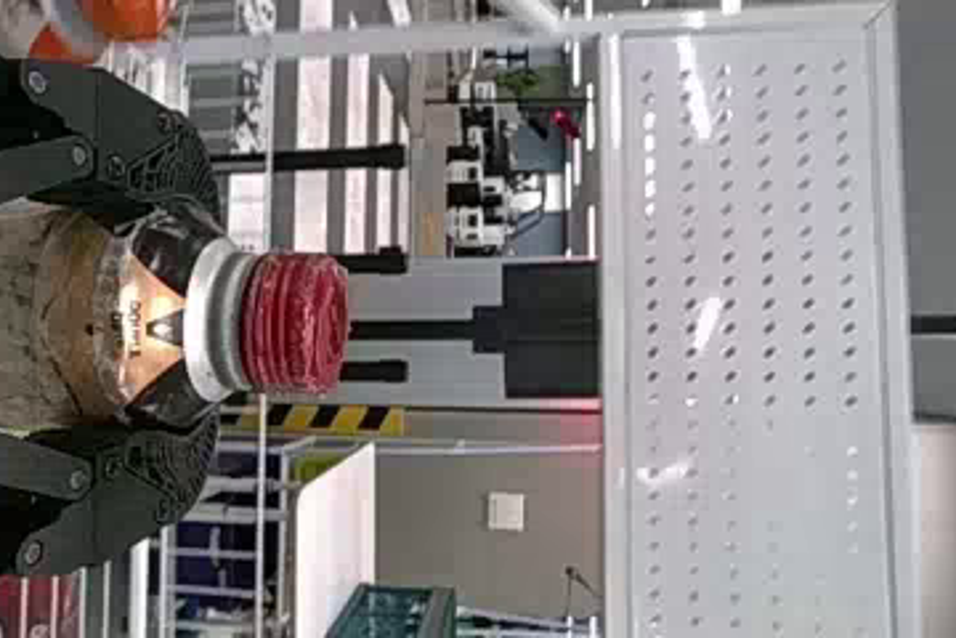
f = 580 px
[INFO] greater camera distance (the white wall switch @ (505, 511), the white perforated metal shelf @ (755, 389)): white wall switch
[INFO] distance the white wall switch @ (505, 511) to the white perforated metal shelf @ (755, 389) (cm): 173
